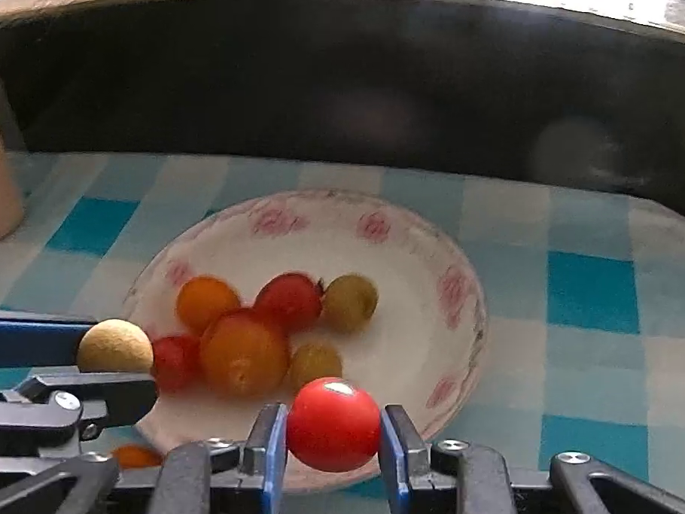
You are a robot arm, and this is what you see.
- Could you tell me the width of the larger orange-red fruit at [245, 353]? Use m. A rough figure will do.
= 0.04
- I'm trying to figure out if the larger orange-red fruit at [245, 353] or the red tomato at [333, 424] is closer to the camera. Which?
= red tomato
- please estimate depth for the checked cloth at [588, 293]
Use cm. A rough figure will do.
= 30
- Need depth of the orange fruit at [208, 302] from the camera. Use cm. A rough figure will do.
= 28
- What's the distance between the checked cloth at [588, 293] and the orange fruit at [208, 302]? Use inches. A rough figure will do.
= 8
